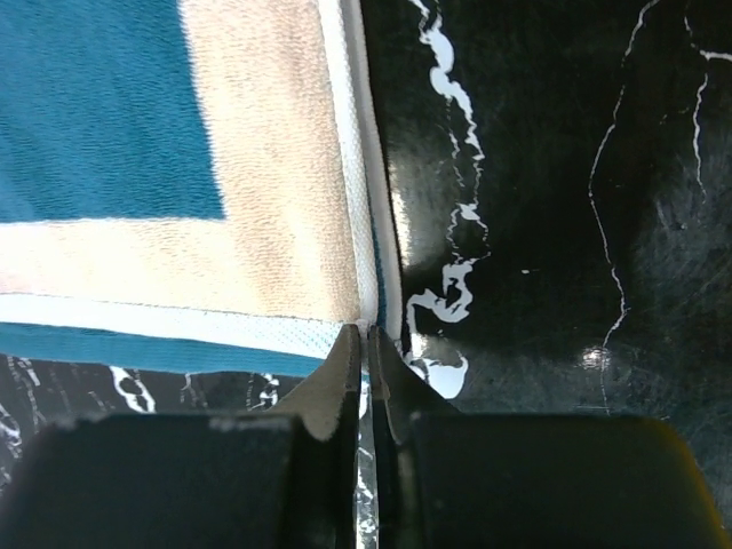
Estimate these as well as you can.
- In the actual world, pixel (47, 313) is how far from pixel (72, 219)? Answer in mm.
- They're about 58 mm apart.
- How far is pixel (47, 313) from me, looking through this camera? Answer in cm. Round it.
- Somewhere near 21 cm.
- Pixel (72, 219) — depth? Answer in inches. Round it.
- Close to 7 in.
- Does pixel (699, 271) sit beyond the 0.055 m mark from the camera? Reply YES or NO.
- YES
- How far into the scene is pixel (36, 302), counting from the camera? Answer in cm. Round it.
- Roughly 21 cm.
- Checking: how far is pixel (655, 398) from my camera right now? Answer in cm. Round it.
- Somewhere near 13 cm.
